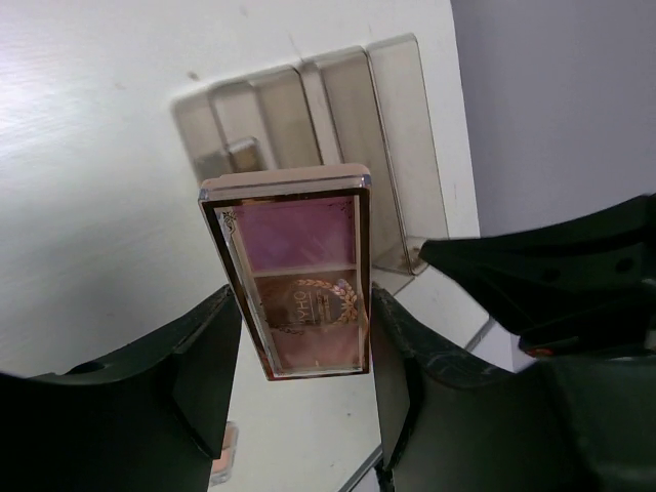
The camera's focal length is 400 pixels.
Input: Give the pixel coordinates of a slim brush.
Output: slim brush not found
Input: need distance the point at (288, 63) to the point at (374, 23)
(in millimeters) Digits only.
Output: 131
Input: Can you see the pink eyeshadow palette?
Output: yes
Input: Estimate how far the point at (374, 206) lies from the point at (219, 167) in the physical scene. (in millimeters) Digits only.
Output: 199
